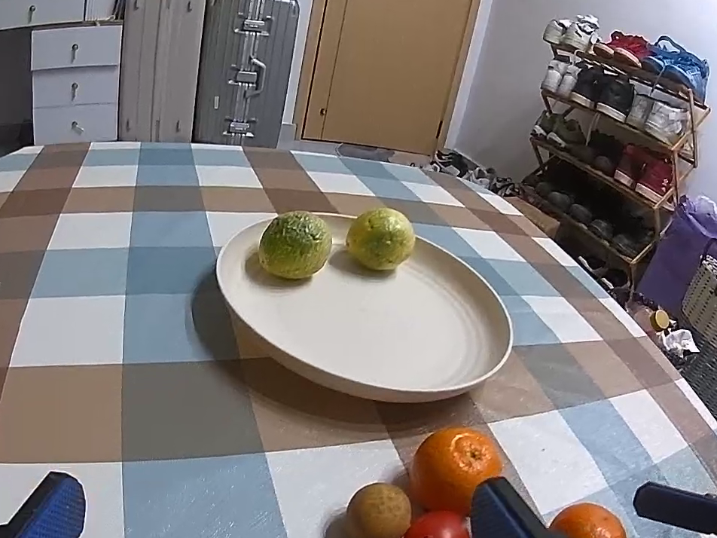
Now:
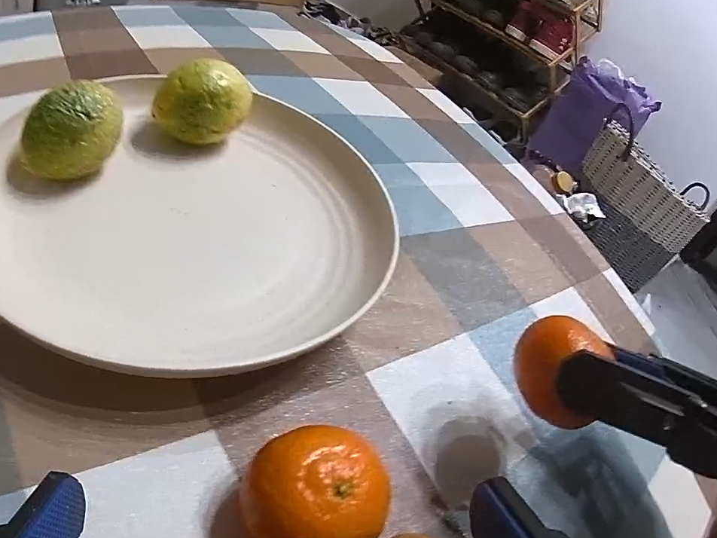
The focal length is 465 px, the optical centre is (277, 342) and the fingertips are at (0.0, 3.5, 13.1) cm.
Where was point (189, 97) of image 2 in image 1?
[375, 234]
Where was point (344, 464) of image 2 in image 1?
[477, 443]
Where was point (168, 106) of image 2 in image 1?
[360, 239]
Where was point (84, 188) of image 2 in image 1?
[301, 286]
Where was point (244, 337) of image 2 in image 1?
[411, 388]
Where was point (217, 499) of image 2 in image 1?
[390, 476]
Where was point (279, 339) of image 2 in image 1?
[432, 386]
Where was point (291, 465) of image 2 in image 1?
[446, 439]
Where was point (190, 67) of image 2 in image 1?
[375, 213]
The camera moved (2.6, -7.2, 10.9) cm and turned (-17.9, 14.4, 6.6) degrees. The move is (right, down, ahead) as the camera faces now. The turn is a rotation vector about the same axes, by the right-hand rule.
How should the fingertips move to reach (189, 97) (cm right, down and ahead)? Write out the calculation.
In image 1: (375, 234)
Lens distortion: too large to triangulate
Depth ≈ 25.5 cm
Right of the camera ≈ -5.5 cm
Down from the camera ≈ -15.1 cm
From the fingertips = (right, down, depth) − fingertips = (-5.5, -15.1, 25.5) − (0.0, 3.5, 13.1) = (-5.5, -18.6, 12.4) cm
Between the fingers? no
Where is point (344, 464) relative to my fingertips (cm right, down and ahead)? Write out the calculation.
In image 1: (477, 443)
Lens distortion: significant, but it mostly cancels in the depth
With the camera's turn undone = (477, 443) rotated by (17.9, -14.4, -6.6) degrees = (349, 278)
Disparity in y = 278 − 464 = -186 px
Pixels from centre = 278 − 342 = -64 px
Depth = (focal length × move down − pixels from centre × move ahead) / disparity = (465 × (-7.2) − (-64) × 10.9) / (-186) = (-3348 − (-697.6)) / (-186) = -2650.4 / (-186) = 14.2 cm
Right of the camera = (x − centre x) × depth / focal length = (344 − 277) × 14.2 / 465 = 2.0 cm
Down from the camera = (y − centre y) × depth / focal length = (464 − 342) × 14.2 / 465 = 3.7 cm
From the fingertips = (right, down, depth) − fingertips = (2.0, 3.7, 14.2) − (0.0, 3.5, 13.1) = (2.0, 0.2, 1.1) cm
Between the fingers? maybe
